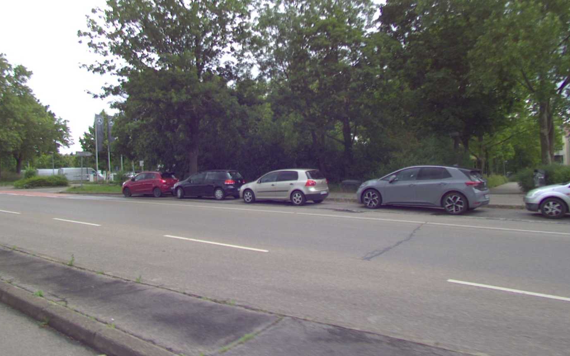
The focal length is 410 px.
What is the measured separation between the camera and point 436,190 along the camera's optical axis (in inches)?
549

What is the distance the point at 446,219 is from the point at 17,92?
54.2 meters

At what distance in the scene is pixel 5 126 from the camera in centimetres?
4395

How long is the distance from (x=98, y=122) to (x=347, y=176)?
1299 inches

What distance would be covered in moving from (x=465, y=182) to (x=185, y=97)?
1364 cm

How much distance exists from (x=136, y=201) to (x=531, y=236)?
19260 millimetres

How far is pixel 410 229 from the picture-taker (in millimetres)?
10608

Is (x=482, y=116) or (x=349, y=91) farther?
(x=482, y=116)

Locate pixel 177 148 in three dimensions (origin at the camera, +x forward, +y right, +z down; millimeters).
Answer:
(24071, -6455, -1695)

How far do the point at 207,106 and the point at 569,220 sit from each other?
693 inches

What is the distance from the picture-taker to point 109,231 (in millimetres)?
10615

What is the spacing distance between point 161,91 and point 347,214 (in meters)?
12.1

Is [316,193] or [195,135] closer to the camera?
[316,193]

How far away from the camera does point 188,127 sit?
84.0ft

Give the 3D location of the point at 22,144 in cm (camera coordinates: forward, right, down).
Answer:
(4773, -3243, -401)

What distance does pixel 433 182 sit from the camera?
14090mm

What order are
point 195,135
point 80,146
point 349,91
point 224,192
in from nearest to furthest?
point 224,192 → point 195,135 → point 349,91 → point 80,146

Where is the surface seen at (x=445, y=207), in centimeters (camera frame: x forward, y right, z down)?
(1379, 505, 90)

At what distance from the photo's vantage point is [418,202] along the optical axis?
14.3 metres

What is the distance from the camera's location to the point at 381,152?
2545 cm

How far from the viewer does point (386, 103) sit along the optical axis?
2805 cm

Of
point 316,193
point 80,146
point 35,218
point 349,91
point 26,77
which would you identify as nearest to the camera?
point 35,218

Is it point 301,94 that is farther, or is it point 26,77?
point 26,77
